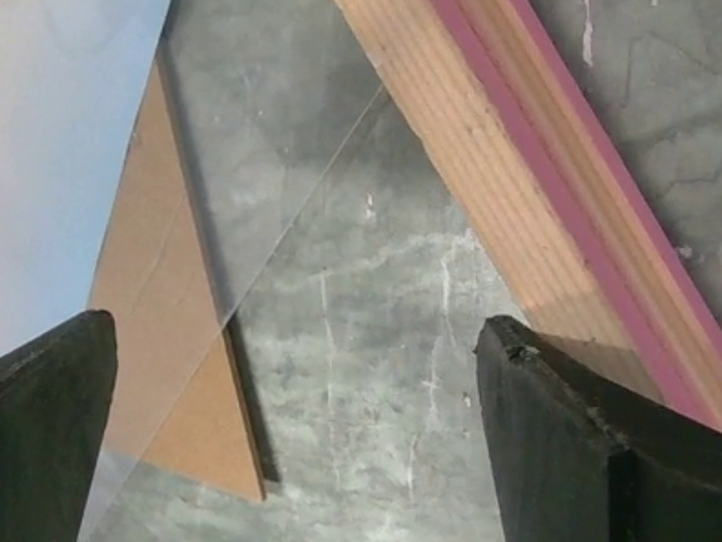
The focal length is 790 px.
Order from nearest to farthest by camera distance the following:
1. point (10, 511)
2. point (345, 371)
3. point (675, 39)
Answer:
1. point (10, 511)
2. point (675, 39)
3. point (345, 371)

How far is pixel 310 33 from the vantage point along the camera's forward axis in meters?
0.160

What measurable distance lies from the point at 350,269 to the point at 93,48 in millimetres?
86

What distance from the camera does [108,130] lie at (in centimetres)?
20.4

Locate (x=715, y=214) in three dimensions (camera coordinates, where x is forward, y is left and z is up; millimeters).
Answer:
(133, -59, 9)

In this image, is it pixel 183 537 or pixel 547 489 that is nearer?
pixel 547 489

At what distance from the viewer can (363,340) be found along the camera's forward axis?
0.190m

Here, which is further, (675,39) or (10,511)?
(675,39)

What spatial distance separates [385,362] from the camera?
0.188 m

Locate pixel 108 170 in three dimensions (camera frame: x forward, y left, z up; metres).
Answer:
(0.211, 0.069, 0.027)

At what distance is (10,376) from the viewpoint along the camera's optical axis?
0.106 metres

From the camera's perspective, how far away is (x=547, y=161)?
12.5cm

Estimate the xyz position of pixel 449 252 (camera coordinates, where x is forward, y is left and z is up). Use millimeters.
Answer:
(166, -18, 4)

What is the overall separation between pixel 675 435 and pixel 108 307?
0.607ft

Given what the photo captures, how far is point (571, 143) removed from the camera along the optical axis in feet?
0.420

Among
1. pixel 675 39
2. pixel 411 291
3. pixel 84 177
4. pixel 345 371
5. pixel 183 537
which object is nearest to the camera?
pixel 675 39

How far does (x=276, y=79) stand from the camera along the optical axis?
0.170m

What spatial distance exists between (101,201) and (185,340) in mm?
45

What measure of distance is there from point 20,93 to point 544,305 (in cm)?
16.3

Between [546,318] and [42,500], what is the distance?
81mm

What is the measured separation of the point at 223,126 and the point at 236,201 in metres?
0.019

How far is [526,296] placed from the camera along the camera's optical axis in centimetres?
13.1
